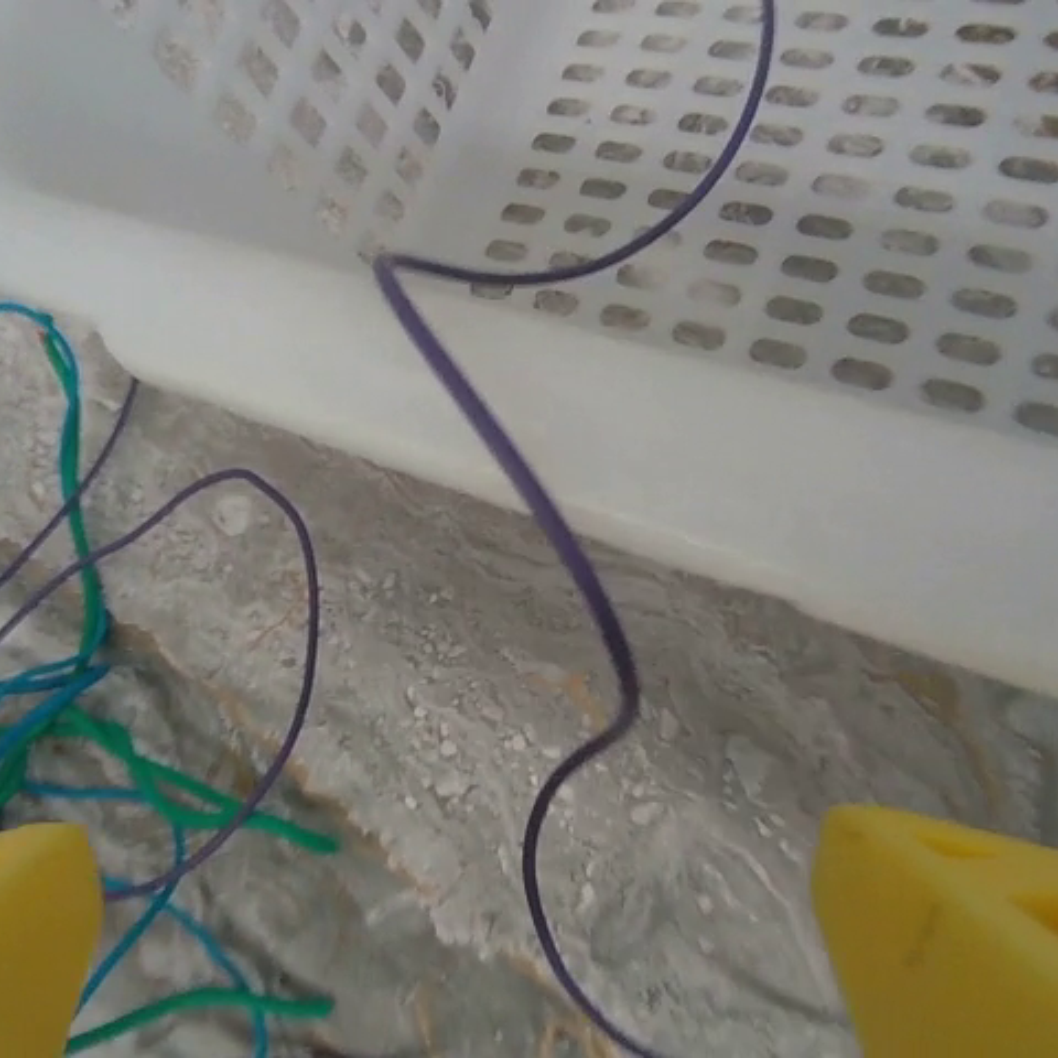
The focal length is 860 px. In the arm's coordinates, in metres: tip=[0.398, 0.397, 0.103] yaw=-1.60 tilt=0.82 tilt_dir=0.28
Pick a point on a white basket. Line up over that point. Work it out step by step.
White basket: pixel (781, 342)
Spot straight below the gripper: (582, 841)
Gap right in the image ≈ 0.047 m
Gap up in the image ≈ 0.091 m
Image right, in the arm's axes = (cos(yaw), sin(yaw)) = (cos(-1.60), sin(-1.60)) = (-0.029, -1.000)
Image up, in the arm's axes = (-sin(yaw), cos(yaw)) = (1.000, -0.029)
Move = gap right × image right + gap up × image up = 0.047 × (-0.029, -1.000) + 0.091 × (1.000, -0.029) = (0.090, -0.050) m
New position = tip + move = (0.398, 0.397) + (0.090, -0.050) = (0.488, 0.347) m
Length of the move = √(0.090² + (-0.050)²) = 0.103 m
Lined up before moving (within 0.02 m)? 0.103 ≥ 0.02, so no
